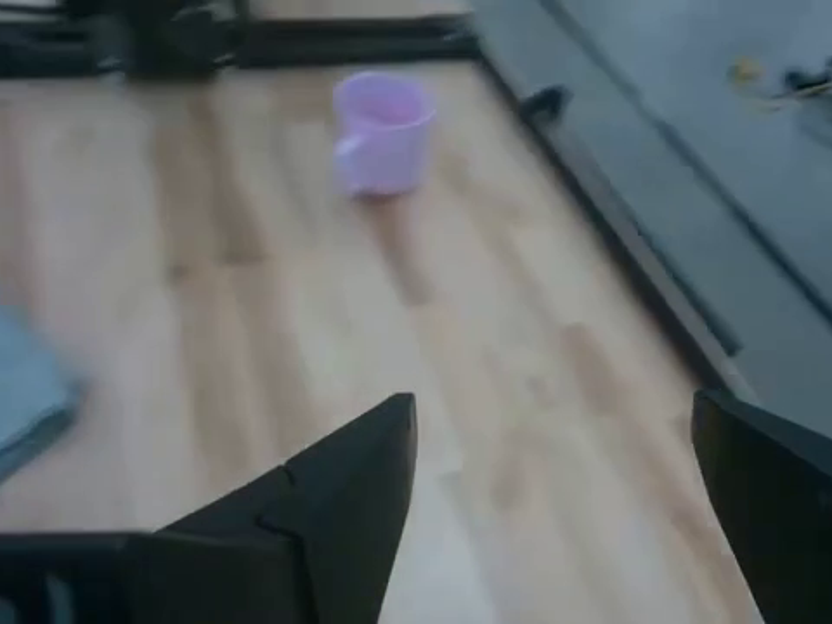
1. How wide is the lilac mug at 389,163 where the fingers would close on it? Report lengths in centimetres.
About 7.6 centimetres across.
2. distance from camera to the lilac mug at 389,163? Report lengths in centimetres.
Somewhere near 52.6 centimetres.
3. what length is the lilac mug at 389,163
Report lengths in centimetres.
Approximately 11.3 centimetres.
